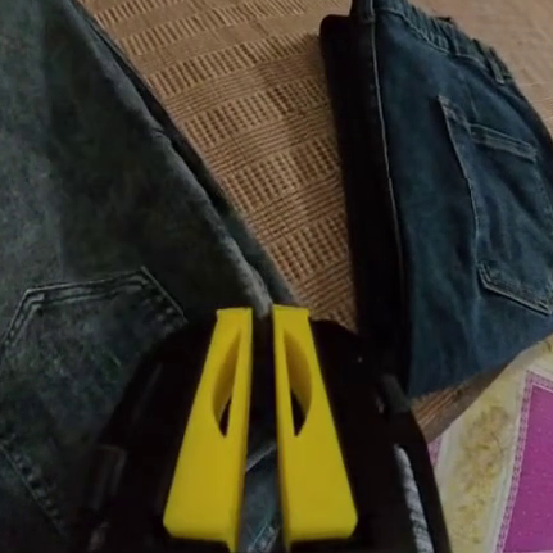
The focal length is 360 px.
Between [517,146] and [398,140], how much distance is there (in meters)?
0.182

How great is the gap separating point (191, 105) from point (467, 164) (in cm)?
26.2

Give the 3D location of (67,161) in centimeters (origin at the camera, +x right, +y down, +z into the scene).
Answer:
(-17.8, -10.3, 27.9)

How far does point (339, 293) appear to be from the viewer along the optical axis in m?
0.306

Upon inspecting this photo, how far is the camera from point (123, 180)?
27.4 centimetres

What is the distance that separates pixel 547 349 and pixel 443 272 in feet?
0.690

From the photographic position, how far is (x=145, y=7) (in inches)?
14.29

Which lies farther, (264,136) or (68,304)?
(264,136)

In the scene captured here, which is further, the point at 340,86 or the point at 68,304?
the point at 340,86

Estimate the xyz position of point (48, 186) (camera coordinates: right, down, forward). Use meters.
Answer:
(-0.191, -0.079, 0.270)

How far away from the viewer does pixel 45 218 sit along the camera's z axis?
0.858 ft

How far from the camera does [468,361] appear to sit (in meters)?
0.267

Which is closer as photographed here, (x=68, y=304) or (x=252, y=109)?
(x=68, y=304)

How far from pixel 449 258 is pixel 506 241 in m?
0.089

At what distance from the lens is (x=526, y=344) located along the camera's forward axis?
28.6cm

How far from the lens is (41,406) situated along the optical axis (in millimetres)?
209

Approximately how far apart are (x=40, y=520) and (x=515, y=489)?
1.428 feet

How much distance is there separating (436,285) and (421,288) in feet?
0.049

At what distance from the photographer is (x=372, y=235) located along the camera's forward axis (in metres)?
0.306

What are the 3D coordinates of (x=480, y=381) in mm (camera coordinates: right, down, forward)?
(198, 97, 312)

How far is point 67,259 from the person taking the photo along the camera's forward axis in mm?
254
